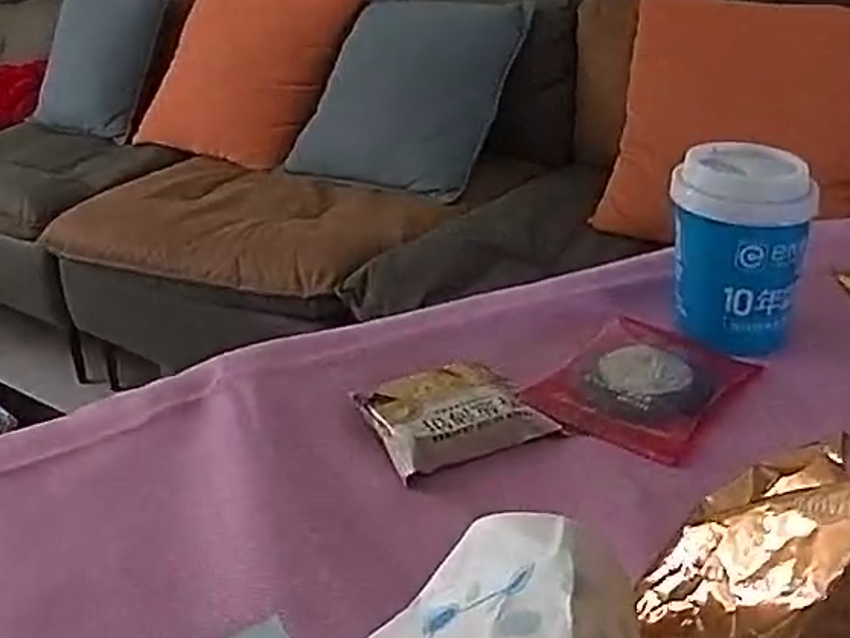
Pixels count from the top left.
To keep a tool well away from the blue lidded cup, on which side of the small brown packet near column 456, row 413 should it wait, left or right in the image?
left
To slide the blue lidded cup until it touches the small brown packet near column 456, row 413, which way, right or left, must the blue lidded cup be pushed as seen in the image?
left
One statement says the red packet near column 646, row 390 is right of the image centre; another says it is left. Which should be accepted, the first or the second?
the first
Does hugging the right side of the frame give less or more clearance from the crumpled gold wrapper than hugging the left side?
less
